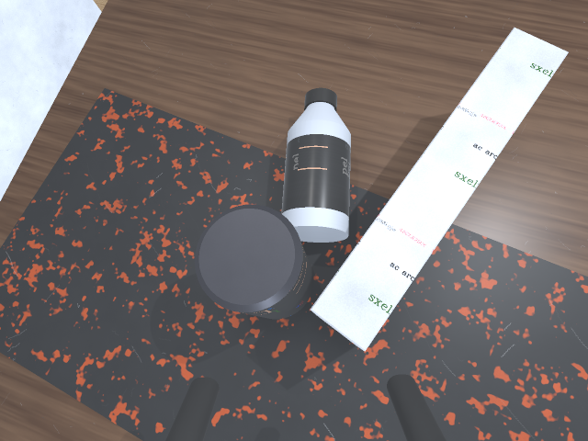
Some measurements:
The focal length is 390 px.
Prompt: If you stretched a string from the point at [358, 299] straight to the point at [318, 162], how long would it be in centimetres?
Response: 12.5 cm

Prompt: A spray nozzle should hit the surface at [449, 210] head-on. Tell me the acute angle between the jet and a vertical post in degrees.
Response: 0 degrees

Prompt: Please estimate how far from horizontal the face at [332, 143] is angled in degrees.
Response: 27 degrees

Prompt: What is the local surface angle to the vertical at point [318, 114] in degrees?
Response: 59 degrees

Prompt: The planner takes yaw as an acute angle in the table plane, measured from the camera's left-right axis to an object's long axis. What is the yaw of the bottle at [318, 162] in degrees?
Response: 86 degrees

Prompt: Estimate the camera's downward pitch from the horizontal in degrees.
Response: 73 degrees

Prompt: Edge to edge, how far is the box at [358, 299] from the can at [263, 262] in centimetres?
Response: 1.4 cm

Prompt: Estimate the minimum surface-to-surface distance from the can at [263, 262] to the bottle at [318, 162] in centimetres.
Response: 0.4 cm

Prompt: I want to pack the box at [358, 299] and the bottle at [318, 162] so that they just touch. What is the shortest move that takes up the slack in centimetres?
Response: 1.6 cm

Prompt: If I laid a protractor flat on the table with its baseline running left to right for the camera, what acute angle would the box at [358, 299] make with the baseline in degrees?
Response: 53 degrees

